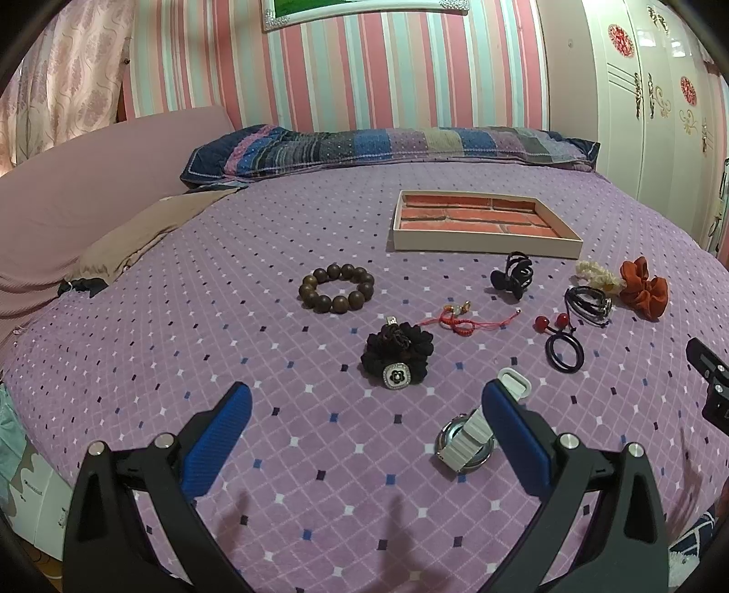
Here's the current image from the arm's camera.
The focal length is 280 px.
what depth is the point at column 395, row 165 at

Approximately 107.4 cm.

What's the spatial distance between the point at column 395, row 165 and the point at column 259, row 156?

Somewhere around 69.1 cm.

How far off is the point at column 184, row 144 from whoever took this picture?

117.6 cm from the camera.

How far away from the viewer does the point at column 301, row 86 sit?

145.4 cm.

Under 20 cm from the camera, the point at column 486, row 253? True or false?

False.

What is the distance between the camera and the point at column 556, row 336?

Close to 24.2 cm.

